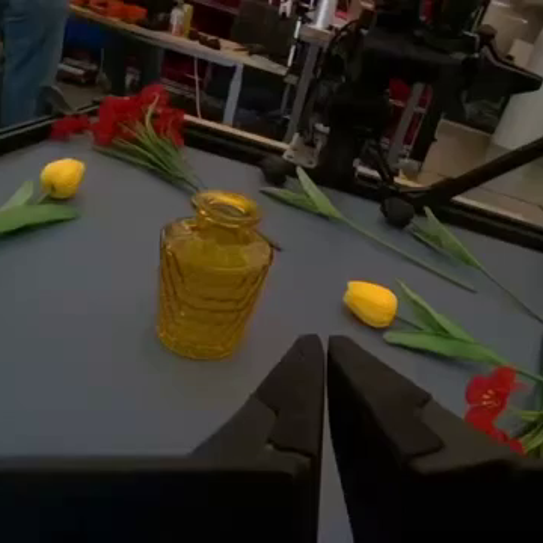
Measure longest side of the yellow tulip located at [368, 299].
45 mm or so.
How far should the jaws open to grab the yellow tulip located at [368, 299]?
I'd estimate 32 mm.
